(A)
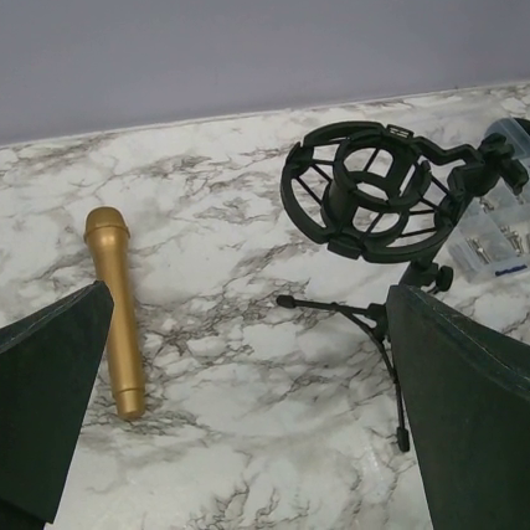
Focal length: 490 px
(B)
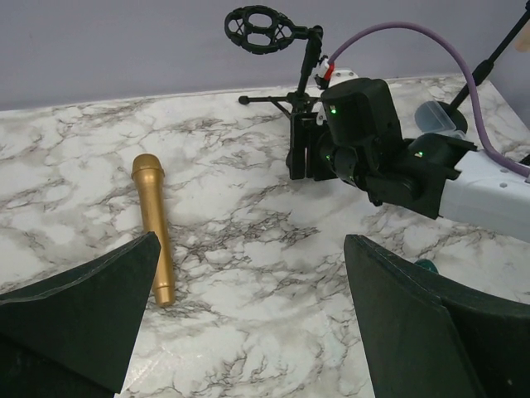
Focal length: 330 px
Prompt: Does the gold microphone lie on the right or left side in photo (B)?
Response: Left

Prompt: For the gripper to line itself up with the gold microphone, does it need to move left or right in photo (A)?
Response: Left

